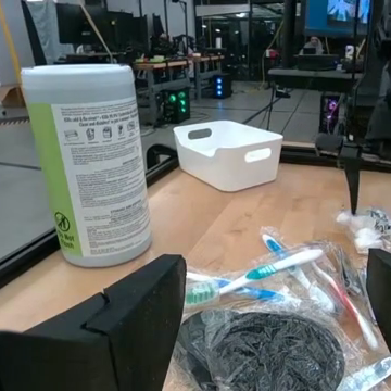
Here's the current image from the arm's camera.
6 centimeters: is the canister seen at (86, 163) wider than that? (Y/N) Y
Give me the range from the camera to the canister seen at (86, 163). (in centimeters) It's roughly 34.9 centimeters from the lens.
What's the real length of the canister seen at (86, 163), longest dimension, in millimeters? Estimated 213 millimeters.
